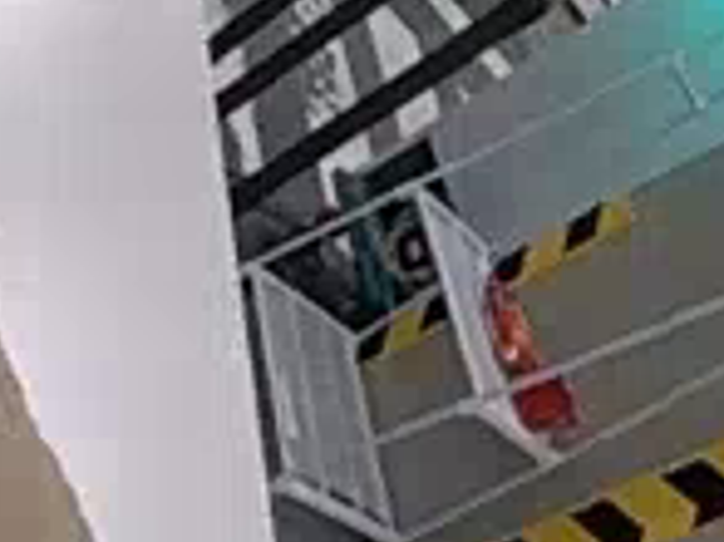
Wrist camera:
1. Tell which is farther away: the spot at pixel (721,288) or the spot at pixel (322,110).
In terms of distance to the camera, between the spot at pixel (721,288) and the spot at pixel (322,110) the larger belongs to the spot at pixel (322,110).
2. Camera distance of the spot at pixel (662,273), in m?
The distance between the camera and the spot at pixel (662,273) comes out to 2.26 m.
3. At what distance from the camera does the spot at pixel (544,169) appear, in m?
The depth at the spot at pixel (544,169) is 2.55 m.
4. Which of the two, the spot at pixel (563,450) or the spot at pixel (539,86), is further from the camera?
Of the spot at pixel (563,450) and the spot at pixel (539,86), the more distant from the viewpoint is the spot at pixel (539,86).
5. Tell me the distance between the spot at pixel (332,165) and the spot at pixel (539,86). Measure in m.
The 3D distance between the spot at pixel (332,165) and the spot at pixel (539,86) comes to 0.71 m.
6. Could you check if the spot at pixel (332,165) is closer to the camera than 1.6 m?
No.
